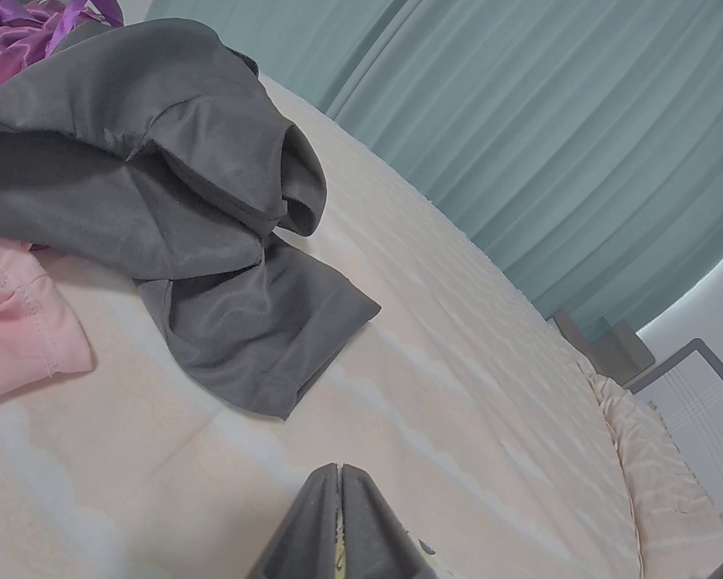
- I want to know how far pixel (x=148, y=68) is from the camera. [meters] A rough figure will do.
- 0.14m
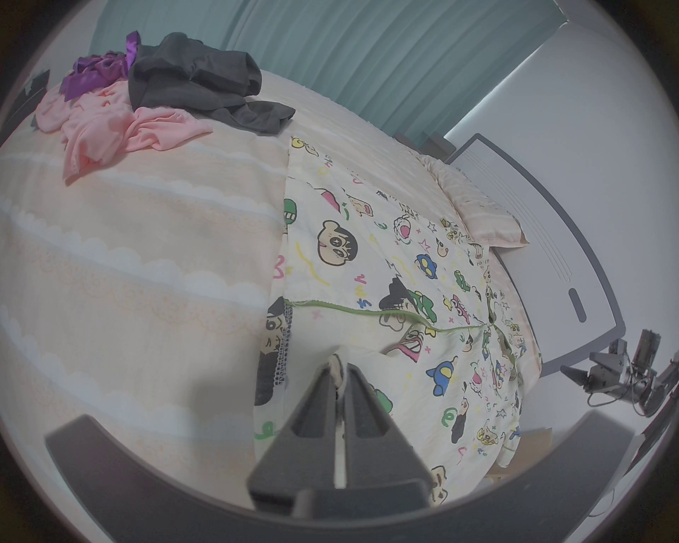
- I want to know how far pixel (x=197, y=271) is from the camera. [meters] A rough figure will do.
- 0.10m
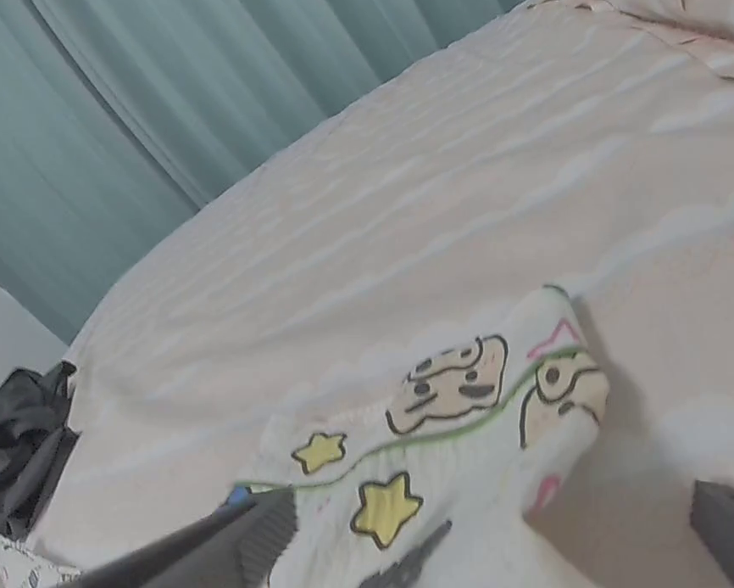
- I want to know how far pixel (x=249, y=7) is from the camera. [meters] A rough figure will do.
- 1.17m
